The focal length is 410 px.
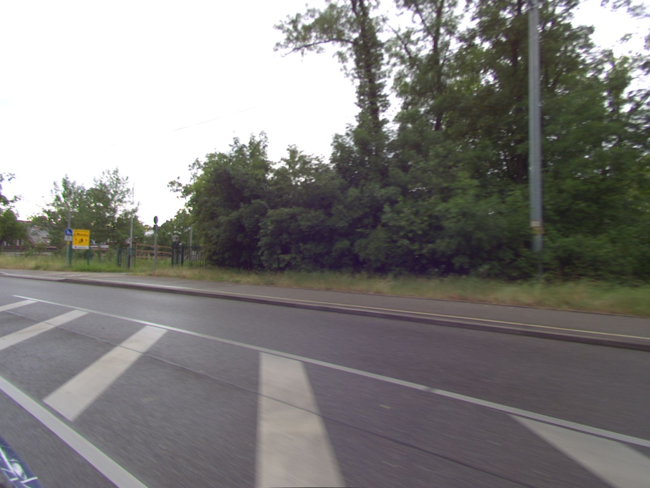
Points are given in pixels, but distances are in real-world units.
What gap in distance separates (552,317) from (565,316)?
0.40 meters

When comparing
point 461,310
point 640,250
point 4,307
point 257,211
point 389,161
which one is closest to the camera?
point 461,310

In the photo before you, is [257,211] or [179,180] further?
[179,180]

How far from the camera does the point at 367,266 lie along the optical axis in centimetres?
1722

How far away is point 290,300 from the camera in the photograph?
10.3 m

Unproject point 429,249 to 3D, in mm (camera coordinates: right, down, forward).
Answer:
(3348, 164, 13035)

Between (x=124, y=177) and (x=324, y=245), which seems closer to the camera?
(x=324, y=245)

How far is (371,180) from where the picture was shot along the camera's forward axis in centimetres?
1596

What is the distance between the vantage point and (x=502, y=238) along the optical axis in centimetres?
1284

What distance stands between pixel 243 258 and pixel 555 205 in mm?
12780

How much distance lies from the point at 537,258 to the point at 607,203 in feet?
9.79

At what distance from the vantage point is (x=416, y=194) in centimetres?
1468

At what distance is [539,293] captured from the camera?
9.65 metres

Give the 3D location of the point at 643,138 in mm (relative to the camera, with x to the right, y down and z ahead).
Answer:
(11252, -3623, 14517)

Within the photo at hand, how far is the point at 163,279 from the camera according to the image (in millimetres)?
18789

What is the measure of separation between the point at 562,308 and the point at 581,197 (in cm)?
613

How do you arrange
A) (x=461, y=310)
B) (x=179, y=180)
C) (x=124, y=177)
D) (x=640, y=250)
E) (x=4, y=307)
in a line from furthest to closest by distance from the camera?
(x=179, y=180) → (x=124, y=177) → (x=640, y=250) → (x=4, y=307) → (x=461, y=310)

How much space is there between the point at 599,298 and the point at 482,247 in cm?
390

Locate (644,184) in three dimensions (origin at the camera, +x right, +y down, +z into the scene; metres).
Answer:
(11.41, -2.06, 14.68)

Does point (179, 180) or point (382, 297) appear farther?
point (179, 180)

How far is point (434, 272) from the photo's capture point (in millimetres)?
13020

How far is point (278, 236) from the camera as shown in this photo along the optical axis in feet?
56.1

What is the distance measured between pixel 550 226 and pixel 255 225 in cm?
1138
